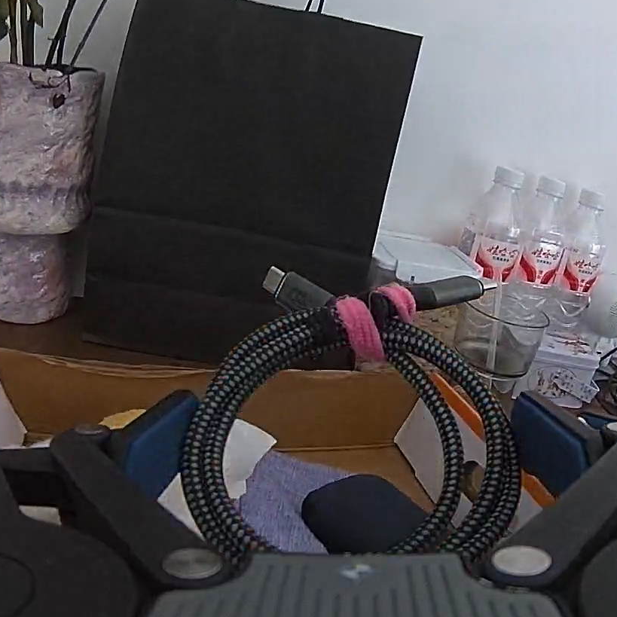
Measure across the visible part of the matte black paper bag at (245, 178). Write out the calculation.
Actual span ≈ 25.0 cm
Edge pixels: (104, 147), (381, 208)
Span in pixels = sqrt((381 - 104)^2 + (208 - 147)^2) = 284 px
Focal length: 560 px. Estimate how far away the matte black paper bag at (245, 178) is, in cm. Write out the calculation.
Depth = focal length * actual span / span in pixels = 560 * 25.0 / 284 = 49.3 cm
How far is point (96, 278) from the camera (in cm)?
47.2
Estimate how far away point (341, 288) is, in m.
0.516
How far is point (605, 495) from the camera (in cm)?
7.3
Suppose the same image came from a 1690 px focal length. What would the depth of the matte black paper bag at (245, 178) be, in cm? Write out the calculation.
Depth = focal length * actual span / span in pixels = 1690 * 25.0 / 284 = 148.8 cm
